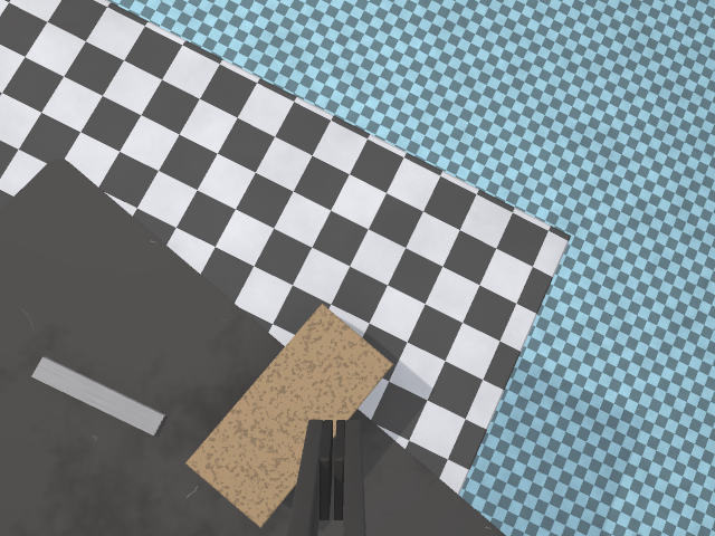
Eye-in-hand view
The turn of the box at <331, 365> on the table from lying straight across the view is 50°.
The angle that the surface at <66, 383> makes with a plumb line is 90°.
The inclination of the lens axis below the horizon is 82°.
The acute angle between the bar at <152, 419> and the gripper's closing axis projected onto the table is 26°.
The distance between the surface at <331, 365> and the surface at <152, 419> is 5 in.
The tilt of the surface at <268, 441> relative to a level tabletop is 0°.
